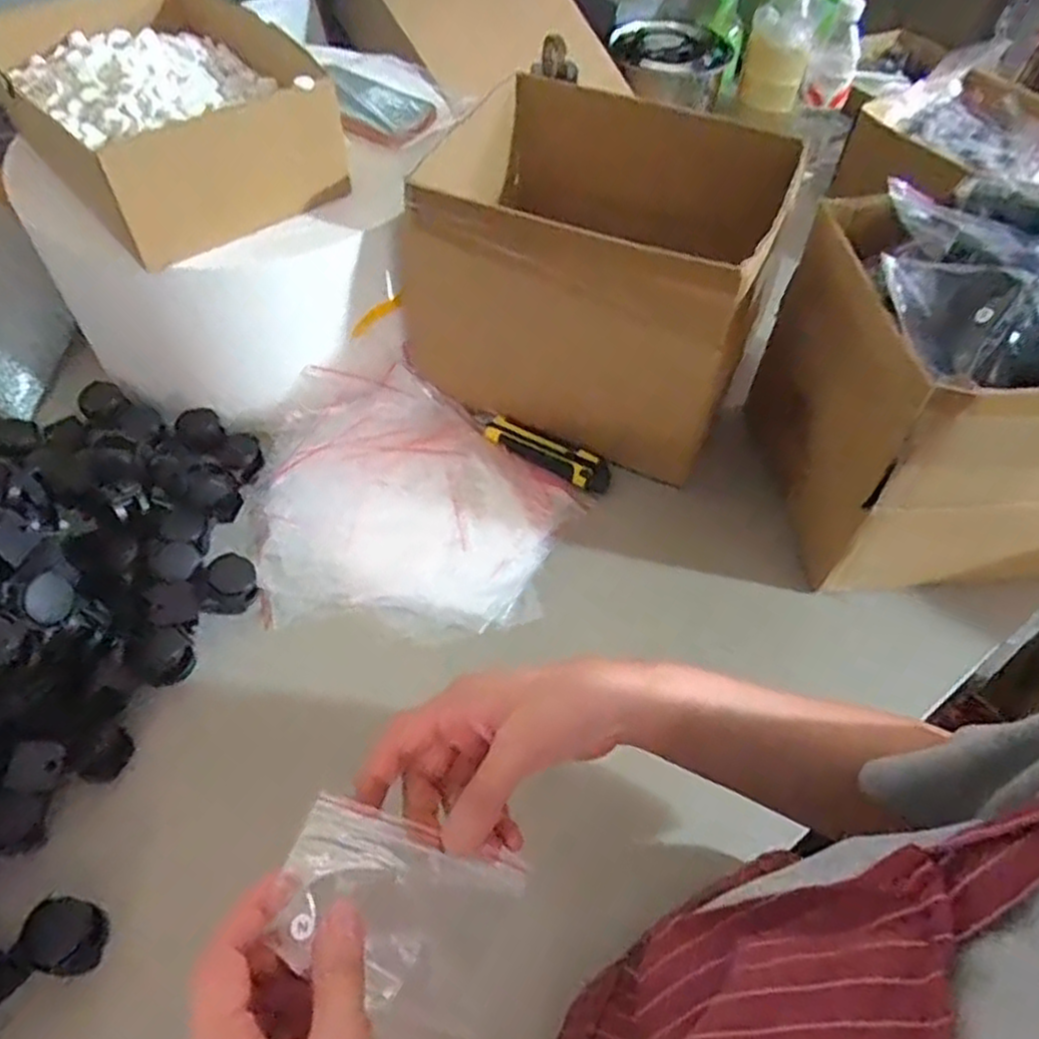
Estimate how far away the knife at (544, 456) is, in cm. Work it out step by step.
Edge pixels: (474, 415), (610, 484)
True size parallel to the image plane ~ 15.5 cm
Size in pixels = sqrt((610 - 474)**2 + (484 - 415)**2) = 153 px
Focal length ~ 740 px
Distance = focal length * true size / size in pixels = 740 * 15.5 / 153 = 75.0 cm
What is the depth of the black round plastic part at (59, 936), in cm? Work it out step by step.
Edge pixels: (18, 936), (109, 936)
True size parallel to the image plane ~ 6.0 cm
Size in pixels = 109 - 18 = 91 px
Distance = focal length * true size / size in pixels = 740 * 6.0 / 91 = 48.8 cm
